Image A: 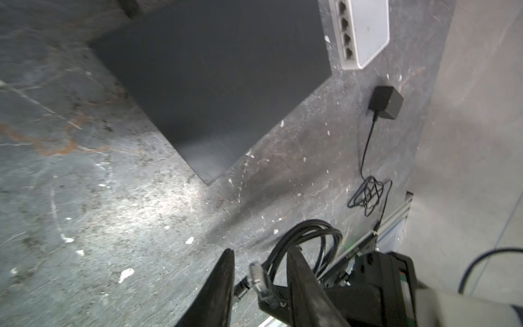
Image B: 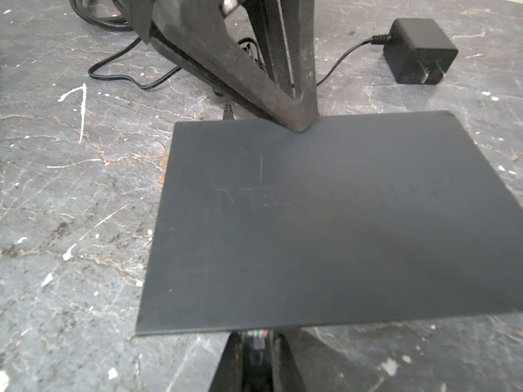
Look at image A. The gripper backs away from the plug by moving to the left.
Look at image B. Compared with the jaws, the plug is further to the right in the image.
